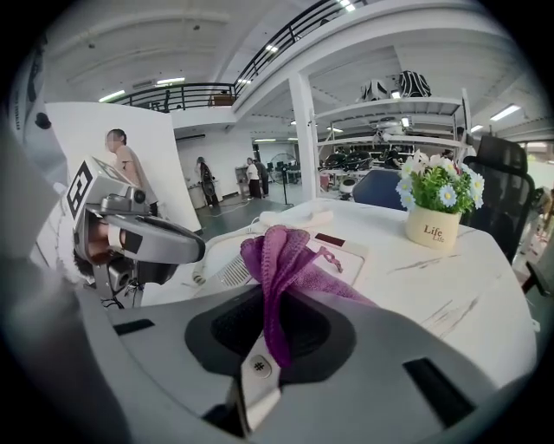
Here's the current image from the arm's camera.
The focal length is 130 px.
[INFO] farther target (pixel (x=228, y=164), pixel (x=200, y=252)): Pixel (x=228, y=164).
[INFO] pixel (x=273, y=136) distance from viewpoint: 4.81 metres.
[INFO] pixel (x=355, y=277) depth value: 0.11 metres.
[INFO] pixel (x=197, y=276) camera distance: 0.20 metres.
[INFO] proximity winner pixel (x=243, y=216) vs pixel (x=362, y=171): Pixel (x=362, y=171).
